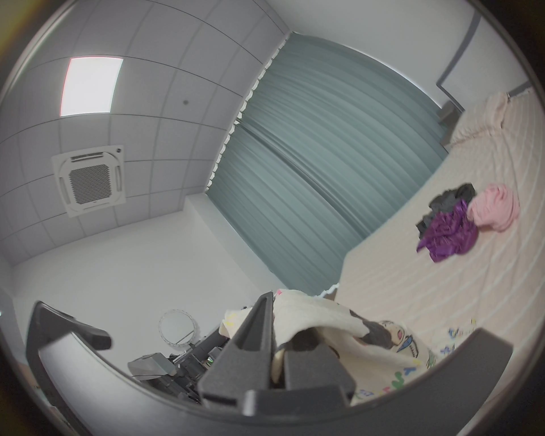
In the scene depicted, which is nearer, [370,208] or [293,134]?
[370,208]

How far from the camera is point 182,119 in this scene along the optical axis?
1504 mm

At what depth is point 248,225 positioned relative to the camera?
2.522 metres

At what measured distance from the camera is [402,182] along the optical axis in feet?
3.990

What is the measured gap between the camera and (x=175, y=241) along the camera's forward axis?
227.1 centimetres

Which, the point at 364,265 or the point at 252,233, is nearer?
the point at 364,265

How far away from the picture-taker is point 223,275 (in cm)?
234.6

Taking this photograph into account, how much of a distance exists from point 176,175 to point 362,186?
2.687m

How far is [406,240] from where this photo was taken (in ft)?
2.292

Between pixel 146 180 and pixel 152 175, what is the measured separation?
0.402ft

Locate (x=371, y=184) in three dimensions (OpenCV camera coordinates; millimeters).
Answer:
(1086, -373, 1406)

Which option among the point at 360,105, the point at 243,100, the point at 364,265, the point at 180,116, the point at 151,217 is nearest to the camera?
the point at 364,265

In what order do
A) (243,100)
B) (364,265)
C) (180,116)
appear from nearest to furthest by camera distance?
(364,265) → (180,116) → (243,100)

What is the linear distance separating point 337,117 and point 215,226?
8.049 ft

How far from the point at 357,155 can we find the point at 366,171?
0.197m

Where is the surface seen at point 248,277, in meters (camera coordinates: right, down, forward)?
(-0.370, 0.922, 2.192)

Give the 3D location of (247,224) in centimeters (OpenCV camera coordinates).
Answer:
(-43.4, 10.3, 253.0)

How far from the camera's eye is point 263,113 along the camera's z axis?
6.064 ft

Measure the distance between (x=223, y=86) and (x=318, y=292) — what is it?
10.885 feet

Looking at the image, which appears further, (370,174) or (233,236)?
(233,236)

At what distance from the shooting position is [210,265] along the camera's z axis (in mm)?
2338

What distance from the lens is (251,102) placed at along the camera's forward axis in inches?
74.70

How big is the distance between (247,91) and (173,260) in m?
2.898
